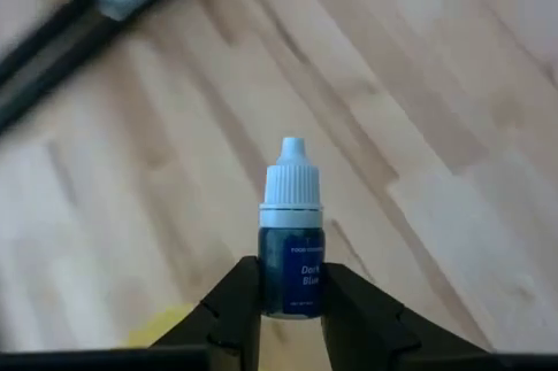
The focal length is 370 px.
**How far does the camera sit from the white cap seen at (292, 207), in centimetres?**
Around 9.8 centimetres

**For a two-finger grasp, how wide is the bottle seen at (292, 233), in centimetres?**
Around 1.6 centimetres

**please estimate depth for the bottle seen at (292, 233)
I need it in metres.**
Around 0.096 metres

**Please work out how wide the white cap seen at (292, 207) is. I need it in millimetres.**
Around 14 millimetres

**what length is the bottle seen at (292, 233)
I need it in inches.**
Around 1.9 inches

